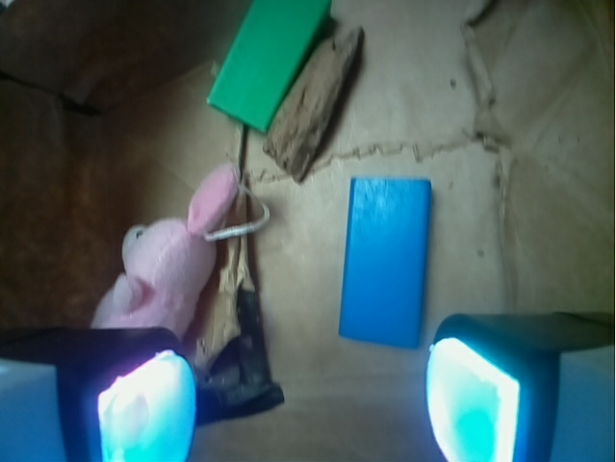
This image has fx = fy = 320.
From the camera, how far is the blue block at (388, 221)? Answer in inches. Roughly is fine. Leave out the unit.
=> 5
How much jaw opening does the blue block at (388, 221) require? Answer in inches. Roughly is fine. Leave out the unit.
=> 1
